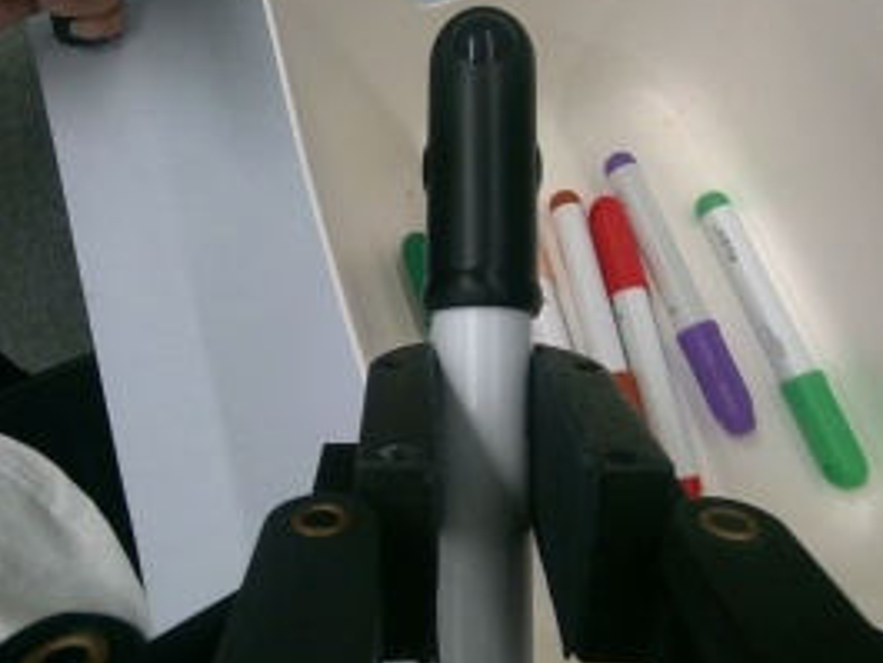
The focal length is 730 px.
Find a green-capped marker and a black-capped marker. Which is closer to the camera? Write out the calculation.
Green-capped marker: pixel (778, 341), depth ≈ 29.3 cm
Black-capped marker: pixel (481, 251), depth ≈ 10.5 cm
Comparison: 10.5 < 29.3
Answer: black-capped marker
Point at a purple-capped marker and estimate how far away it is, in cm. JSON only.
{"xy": [684, 301], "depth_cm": 29.9}
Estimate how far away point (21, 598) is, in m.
0.402
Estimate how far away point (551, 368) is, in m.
0.096
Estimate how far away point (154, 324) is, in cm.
35.0
